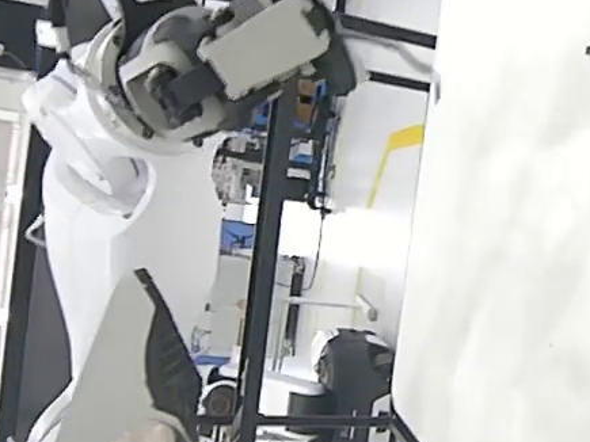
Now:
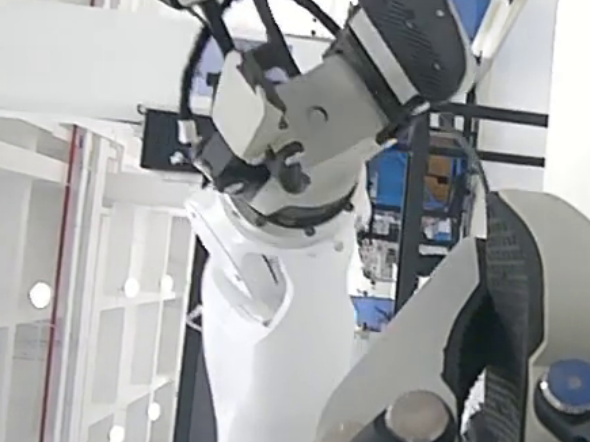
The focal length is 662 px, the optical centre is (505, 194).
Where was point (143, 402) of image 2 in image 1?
out of view
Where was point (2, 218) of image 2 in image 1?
out of view
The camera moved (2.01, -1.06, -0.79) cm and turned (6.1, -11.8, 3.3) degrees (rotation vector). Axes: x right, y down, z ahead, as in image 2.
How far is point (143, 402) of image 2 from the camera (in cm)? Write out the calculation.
In image 1: out of view, so can't triangulate
Estimated depth: about 514.7 cm
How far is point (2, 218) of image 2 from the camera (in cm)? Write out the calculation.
In image 1: out of view, so can't triangulate
Estimated depth: about 363.3 cm
